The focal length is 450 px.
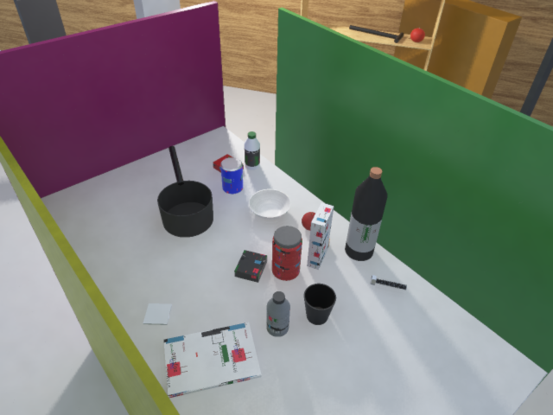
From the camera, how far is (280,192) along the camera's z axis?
4.990 feet

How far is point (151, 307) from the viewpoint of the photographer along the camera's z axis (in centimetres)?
121.0

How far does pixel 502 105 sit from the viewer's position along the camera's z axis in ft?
4.05

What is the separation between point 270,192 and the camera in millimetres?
1530

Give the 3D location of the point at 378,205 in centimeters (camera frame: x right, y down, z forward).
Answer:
(27.5, -0.6, 120.2)

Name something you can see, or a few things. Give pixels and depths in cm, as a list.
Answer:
- bottle (277,315): 109.3 cm
- bowl (270,204): 152.6 cm
- tile (157,314): 119.4 cm
- box (251,265): 129.4 cm

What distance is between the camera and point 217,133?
6.057ft

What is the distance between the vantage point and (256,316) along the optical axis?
1202 millimetres

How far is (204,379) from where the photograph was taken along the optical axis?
3.476 feet

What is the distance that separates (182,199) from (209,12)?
0.66 meters

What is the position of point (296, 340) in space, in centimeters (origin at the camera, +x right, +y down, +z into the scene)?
(5.2, 34.1, 115.1)

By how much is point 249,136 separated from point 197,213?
1.265ft

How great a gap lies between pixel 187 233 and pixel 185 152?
461 millimetres

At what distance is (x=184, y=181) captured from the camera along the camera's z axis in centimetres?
146.7

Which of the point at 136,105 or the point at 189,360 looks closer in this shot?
the point at 189,360

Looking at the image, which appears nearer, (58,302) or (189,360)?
(189,360)

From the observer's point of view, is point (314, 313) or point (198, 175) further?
point (198, 175)

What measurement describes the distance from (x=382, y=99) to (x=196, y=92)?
69.2 cm
